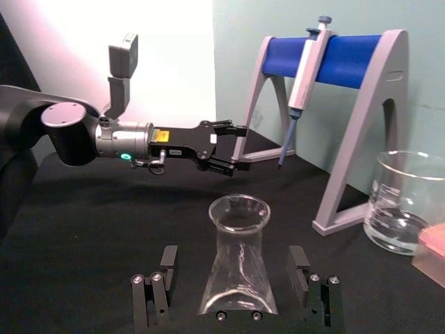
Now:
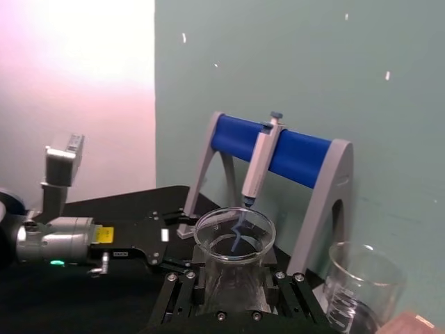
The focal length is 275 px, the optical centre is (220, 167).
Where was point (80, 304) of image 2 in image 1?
[147, 203]
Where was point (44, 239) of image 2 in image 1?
[114, 134]
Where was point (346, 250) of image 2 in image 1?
[401, 162]
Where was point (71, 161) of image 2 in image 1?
[128, 53]
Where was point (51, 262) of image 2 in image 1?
[121, 156]
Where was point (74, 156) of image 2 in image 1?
[129, 47]
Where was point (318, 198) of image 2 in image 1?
[365, 96]
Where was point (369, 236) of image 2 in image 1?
[429, 146]
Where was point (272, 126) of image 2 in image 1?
[319, 31]
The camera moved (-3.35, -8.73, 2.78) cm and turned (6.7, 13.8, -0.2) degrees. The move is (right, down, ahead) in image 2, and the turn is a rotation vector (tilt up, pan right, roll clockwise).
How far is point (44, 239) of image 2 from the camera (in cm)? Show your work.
Match in image 1: (114, 134)
Lens distortion: small
With the camera's turn undone = (114, 134) rotated by (-6.7, -13.8, 0.2) degrees = (30, 164)
Disparity in y = 164 - 239 = -75 px
Pixels from centre = 164 - 167 = -3 px
Depth = (focal length · move down - pixels from centre · move ahead) / disparity = (275 · (-8.73) - (-3) · 2.78) / (-75) = (-2400.75 - (-8.34)) / (-75) = -2392.41 / (-75) = 31.9 cm
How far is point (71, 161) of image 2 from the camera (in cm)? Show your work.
Match in image 1: (128, 53)
Lens distortion: small
With the camera's turn undone = (128, 53) rotated by (-6.7, -13.8, 0.2) degrees = (53, 78)
Disparity in y = 78 - 161 = -83 px
Pixels from centre = 78 - 167 = -89 px
Depth = (focal length · move down - pixels from centre · move ahead) / disparity = (275 · (-8.73) - (-89) · 2.78) / (-83) = (-2400.75 - (-247.42)) / (-83) = -2153.33 / (-83) = 25.9 cm
